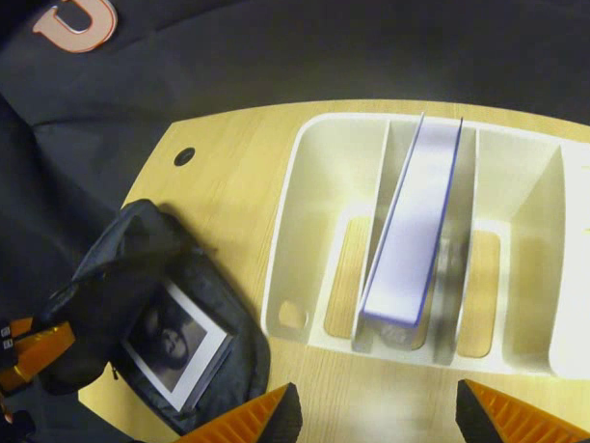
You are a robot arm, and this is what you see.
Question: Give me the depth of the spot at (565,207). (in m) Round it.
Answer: I'd say 0.18 meters.

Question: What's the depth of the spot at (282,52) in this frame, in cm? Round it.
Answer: It's about 44 centimeters away.

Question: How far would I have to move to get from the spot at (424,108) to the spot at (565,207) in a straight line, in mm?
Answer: Roughly 380 millimeters in a straight line.

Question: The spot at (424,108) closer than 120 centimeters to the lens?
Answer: Yes.

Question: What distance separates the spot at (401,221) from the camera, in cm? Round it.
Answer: I'd estimate 15 centimeters.

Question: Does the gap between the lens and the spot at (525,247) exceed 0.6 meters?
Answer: No.

